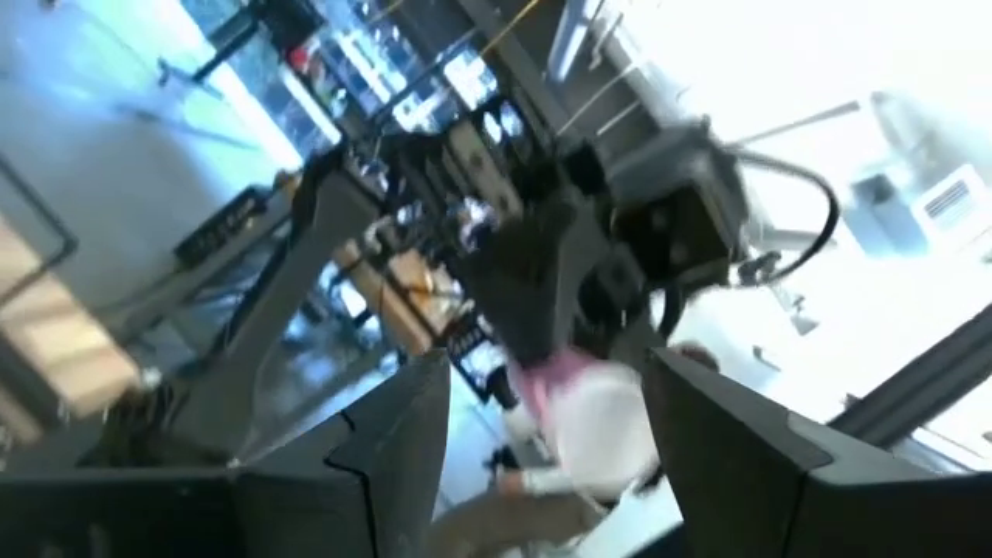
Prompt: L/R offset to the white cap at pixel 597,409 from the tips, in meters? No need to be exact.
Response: For the white cap at pixel 597,409: 0.01 meters right.

